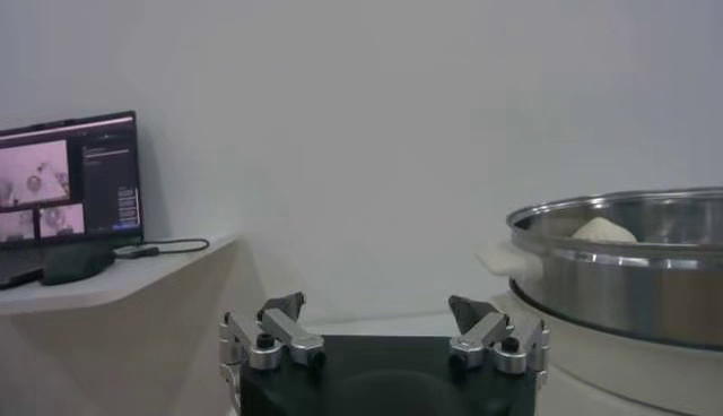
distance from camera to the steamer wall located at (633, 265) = 277 mm
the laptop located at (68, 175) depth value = 736 mm
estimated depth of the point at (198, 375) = 803 mm
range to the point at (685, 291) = 261 mm
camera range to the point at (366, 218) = 711 mm
